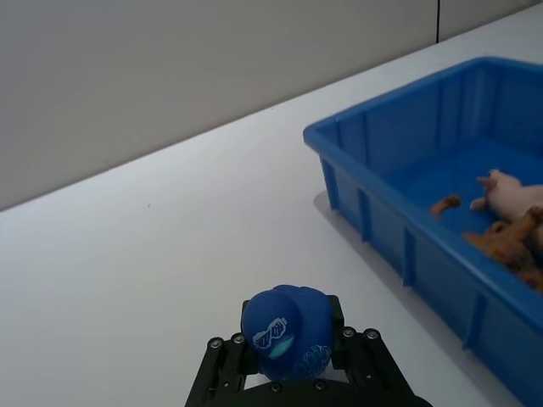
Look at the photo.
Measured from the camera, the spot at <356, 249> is 23 centimetres away.
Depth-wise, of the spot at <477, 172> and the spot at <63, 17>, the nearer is the spot at <477, 172>.
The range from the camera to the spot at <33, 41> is 35 centimetres.
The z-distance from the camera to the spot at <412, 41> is 52 centimetres.
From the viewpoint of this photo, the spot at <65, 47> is 36 centimetres away.
